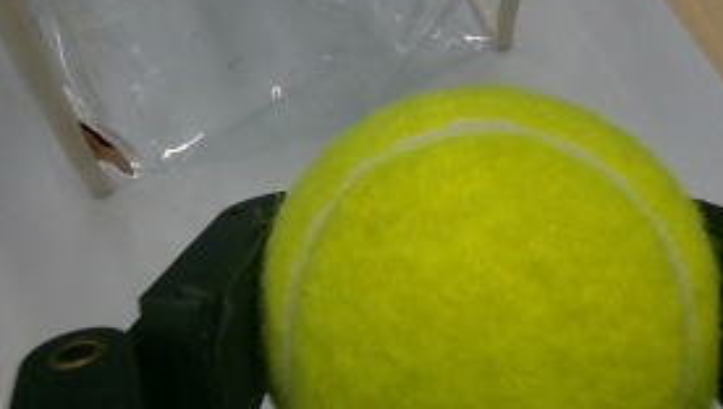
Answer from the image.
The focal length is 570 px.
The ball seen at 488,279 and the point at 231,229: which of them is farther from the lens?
point at 231,229
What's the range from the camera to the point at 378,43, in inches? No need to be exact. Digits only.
13
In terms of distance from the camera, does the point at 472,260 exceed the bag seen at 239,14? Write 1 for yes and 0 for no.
0
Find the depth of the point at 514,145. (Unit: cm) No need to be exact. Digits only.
7
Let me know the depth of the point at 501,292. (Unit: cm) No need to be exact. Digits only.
6
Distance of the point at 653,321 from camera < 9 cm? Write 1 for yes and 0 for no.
1
